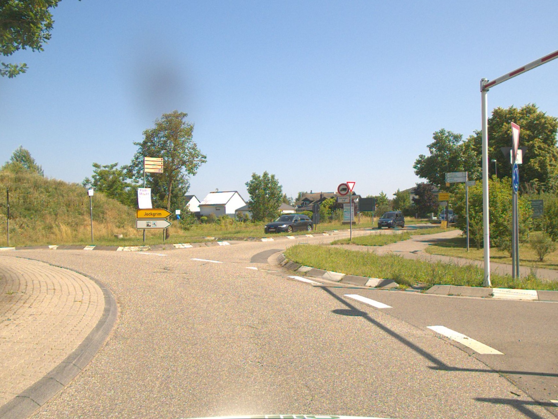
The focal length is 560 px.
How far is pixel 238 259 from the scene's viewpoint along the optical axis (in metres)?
18.2

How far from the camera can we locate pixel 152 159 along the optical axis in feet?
79.0

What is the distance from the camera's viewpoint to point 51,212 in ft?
121

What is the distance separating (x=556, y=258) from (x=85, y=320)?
17.6 meters

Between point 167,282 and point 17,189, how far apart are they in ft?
97.7

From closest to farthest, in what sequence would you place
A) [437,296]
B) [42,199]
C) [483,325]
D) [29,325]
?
[29,325], [483,325], [437,296], [42,199]

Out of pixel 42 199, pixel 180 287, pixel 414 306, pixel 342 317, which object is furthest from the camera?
pixel 42 199

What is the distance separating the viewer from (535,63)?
9370 millimetres

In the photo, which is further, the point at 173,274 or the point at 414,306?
the point at 173,274

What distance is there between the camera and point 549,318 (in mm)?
8207

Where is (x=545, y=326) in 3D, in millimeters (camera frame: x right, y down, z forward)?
(3554, 1487, 7598)

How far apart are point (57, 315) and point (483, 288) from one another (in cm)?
764

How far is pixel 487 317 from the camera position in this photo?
824 cm

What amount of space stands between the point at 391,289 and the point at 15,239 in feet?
90.9

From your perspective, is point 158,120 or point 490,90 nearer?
point 490,90

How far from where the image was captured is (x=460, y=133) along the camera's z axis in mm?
52421

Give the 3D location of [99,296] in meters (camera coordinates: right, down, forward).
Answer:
(-3.01, 1.39, 9.36)

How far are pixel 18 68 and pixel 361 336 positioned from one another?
5240 millimetres

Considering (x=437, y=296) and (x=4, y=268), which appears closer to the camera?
(x=437, y=296)

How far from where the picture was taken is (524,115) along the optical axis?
56265 millimetres

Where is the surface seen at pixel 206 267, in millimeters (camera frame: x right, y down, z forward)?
(-1935, 1490, 15013)

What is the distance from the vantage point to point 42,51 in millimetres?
7894

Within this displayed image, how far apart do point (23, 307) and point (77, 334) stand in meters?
1.96
